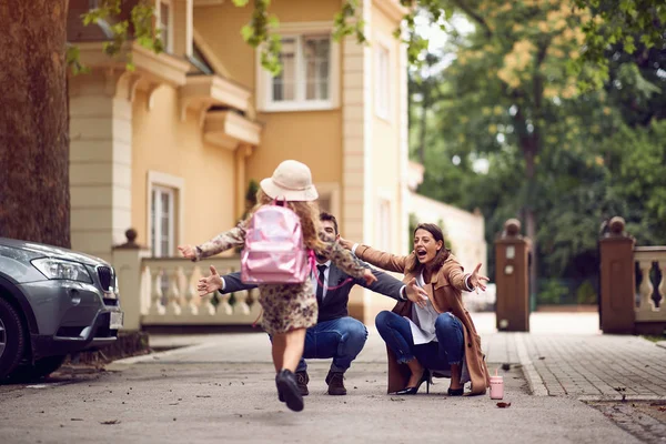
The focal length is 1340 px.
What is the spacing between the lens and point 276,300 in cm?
856

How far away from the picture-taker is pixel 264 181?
8.66 metres

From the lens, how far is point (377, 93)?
27.3 metres

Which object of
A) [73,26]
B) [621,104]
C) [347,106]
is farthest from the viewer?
[621,104]

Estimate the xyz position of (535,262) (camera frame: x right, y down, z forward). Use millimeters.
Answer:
(7796, 1559, 51594)

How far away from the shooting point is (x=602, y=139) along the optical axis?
4466cm

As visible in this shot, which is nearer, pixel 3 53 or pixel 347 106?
pixel 3 53

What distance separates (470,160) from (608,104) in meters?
16.4

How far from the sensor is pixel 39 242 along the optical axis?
1324 cm

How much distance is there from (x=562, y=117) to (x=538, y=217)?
5.71m

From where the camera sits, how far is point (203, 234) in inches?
958

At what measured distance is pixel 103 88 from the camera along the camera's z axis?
2047 centimetres

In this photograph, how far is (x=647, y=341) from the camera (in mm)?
17812

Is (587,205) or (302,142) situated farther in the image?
(587,205)

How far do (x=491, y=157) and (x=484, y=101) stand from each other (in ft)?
36.9

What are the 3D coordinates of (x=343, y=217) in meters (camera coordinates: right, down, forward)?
(0.20, -0.10, 25.64)

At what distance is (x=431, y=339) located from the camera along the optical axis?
33.1 feet

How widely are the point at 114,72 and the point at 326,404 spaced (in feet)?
39.2

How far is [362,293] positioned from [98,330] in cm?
1318

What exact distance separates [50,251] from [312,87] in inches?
588

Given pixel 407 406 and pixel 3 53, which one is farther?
pixel 3 53

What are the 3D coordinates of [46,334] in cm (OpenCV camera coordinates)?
(-244, 96, 1139)

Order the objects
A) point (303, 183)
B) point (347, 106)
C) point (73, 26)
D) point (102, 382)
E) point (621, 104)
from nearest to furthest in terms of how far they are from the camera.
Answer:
point (303, 183) → point (102, 382) → point (73, 26) → point (347, 106) → point (621, 104)
